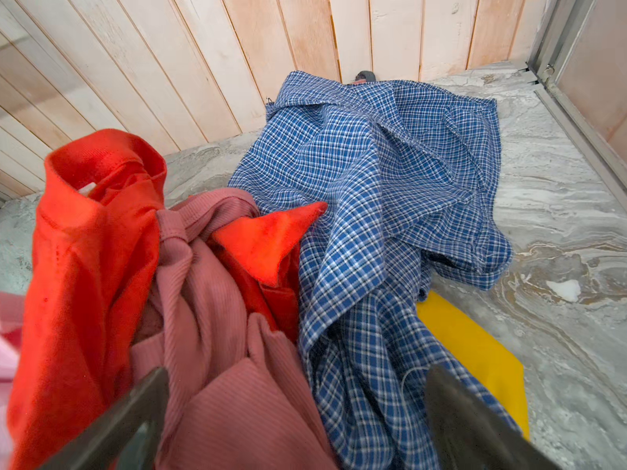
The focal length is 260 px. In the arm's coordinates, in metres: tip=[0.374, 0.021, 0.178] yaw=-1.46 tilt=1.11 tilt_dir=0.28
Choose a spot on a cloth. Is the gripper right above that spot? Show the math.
Cloth: pixel (386, 149)
Spot straight below the gripper: (324, 394)
Offset right in the image ≈ 0.065 m
Offset up in the image ≈ 0.178 m
Image right, in the arm's axes = (cos(yaw), sin(yaw)) = (cos(-1.46), sin(-1.46)) = (0.111, -0.994)
Image up, in the arm's axes = (-sin(yaw), cos(yaw)) = (0.994, 0.111)
Move = offset right × image right + offset up × image up = 0.065 × (0.111, -0.994) + 0.178 × (0.994, 0.111) = (0.184, -0.045) m
New position = tip + move = (0.374, 0.021) + (0.184, -0.045) = (0.558, -0.024) m
Distance to move = √(0.184² + (-0.045)²) = 0.189 m
Lined up (within 0.02 m)? 0.189 ≥ 0.02, so no
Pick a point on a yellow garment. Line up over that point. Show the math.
Yellow garment: pixel (490, 363)
Spot straight below the gripper: (324, 394)
Offset right in the image ≈ 0.097 m
Offset up in the image ≈ 0.018 m
Image right, in the arm's axes = (cos(yaw), sin(yaw)) = (cos(-1.46), sin(-1.46)) = (0.111, -0.994)
Image up, in the arm's axes = (-sin(yaw), cos(yaw)) = (0.994, 0.111)
Move = offset right × image right + offset up × image up = 0.097 × (0.111, -0.994) + 0.018 × (0.994, 0.111) = (0.029, -0.094) m
New position = tip + move = (0.374, 0.021) + (0.029, -0.094) = (0.403, -0.073) m
Distance to move = √(0.029² + (-0.094)²) = 0.098 m
Lined up before moving (within 0.02 m)? 0.098 ≥ 0.02, so no
